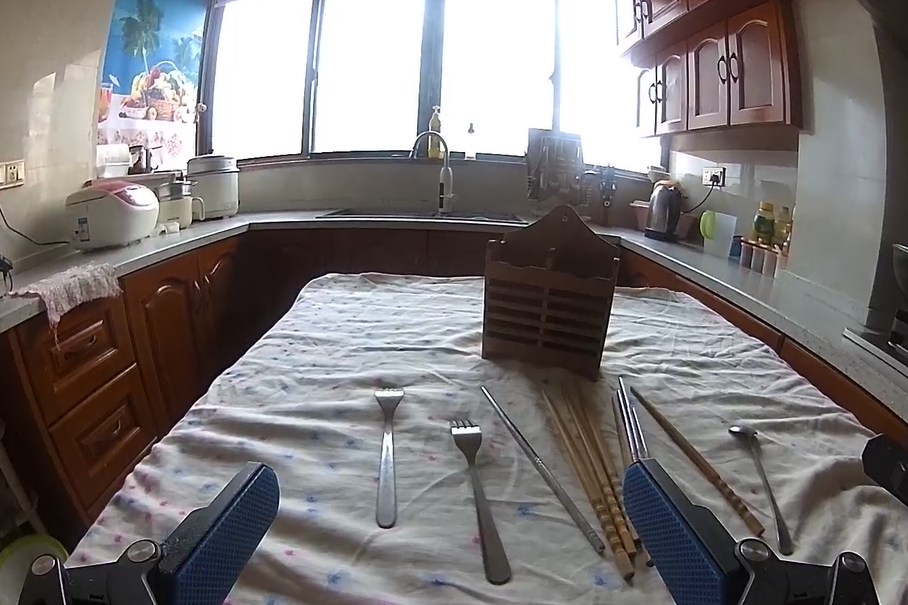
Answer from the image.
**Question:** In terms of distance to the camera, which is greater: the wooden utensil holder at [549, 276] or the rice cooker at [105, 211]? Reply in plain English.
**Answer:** Between the rice cooker at [105, 211] and the wooden utensil holder at [549, 276], the one that lies farther from the camera is the rice cooker.

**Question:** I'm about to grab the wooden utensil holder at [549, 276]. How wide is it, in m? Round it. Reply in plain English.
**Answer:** Edge to edge, the wooden utensil holder at [549, 276] spans 0.14 meters.

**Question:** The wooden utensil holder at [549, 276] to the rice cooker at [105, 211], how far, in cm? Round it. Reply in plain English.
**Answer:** The distance from the wooden utensil holder at [549, 276] to the rice cooker at [105, 211] is 131 centimeters.

